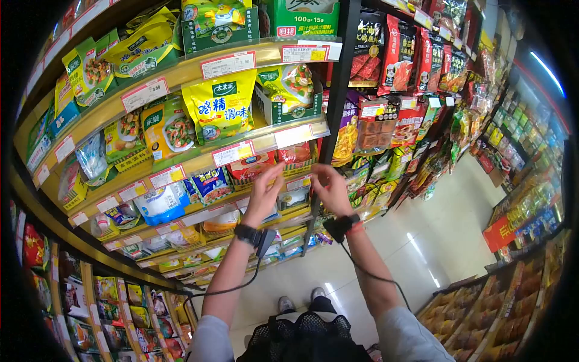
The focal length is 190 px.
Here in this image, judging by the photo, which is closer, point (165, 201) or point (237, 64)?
point (237, 64)

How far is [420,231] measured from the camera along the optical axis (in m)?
1.40

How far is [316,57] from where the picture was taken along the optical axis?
11.32 inches

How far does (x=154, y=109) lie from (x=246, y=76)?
22.5 centimetres

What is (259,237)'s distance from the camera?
1.255ft

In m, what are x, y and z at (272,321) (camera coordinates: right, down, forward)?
(-0.057, 0.382, 0.404)

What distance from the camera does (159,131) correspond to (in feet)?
1.01

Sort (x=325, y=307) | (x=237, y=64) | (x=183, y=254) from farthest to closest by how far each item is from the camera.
1. (x=325, y=307)
2. (x=183, y=254)
3. (x=237, y=64)

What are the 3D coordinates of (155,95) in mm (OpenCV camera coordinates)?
(-222, -138, 215)

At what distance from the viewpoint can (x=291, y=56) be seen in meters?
0.27

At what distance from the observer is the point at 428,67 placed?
1.226 ft

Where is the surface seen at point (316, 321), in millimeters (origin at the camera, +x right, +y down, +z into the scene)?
(62, 366, 385)

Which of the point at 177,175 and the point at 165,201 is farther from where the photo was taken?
the point at 165,201

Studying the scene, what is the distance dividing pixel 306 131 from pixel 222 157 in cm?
20.2

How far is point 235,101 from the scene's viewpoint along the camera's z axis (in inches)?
11.85

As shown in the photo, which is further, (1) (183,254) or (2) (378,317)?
(1) (183,254)

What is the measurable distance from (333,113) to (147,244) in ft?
2.64

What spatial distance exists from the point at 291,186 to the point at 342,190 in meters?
0.20

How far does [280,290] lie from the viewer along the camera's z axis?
118.4cm

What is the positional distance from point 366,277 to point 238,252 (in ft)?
0.91

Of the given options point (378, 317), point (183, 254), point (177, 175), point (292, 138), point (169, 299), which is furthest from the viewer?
point (169, 299)

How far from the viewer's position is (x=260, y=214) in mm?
382

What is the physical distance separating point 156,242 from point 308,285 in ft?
3.58
